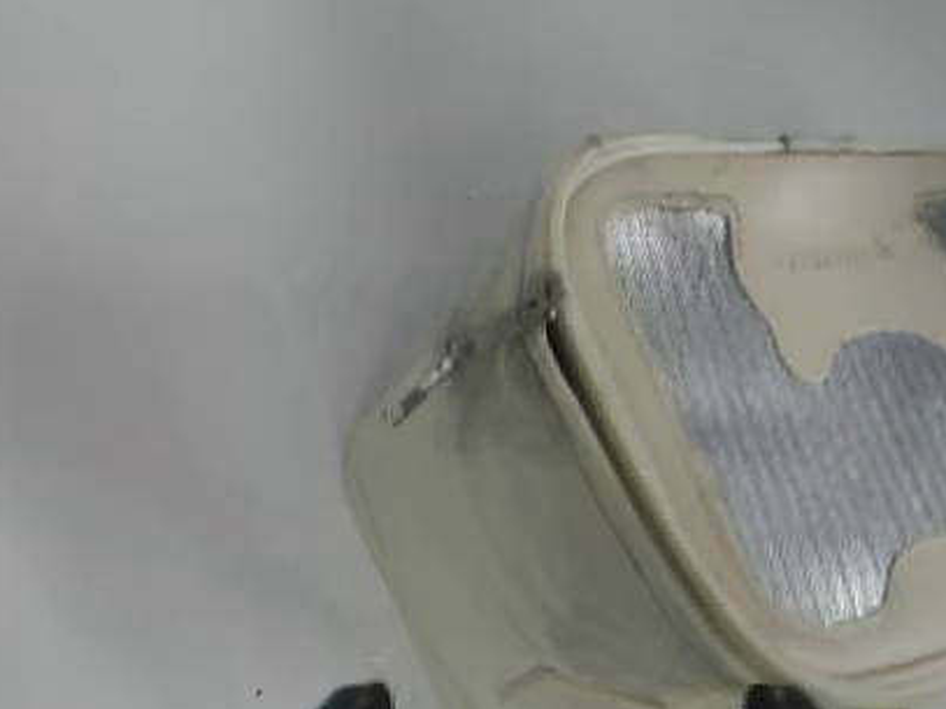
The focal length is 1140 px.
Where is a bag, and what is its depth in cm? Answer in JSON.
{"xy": [498, 545], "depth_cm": 29.3}
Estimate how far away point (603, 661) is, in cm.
27.9
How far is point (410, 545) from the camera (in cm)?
33.5
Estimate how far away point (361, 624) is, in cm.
35.2
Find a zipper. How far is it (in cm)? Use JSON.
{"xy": [473, 352], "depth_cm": 27.7}
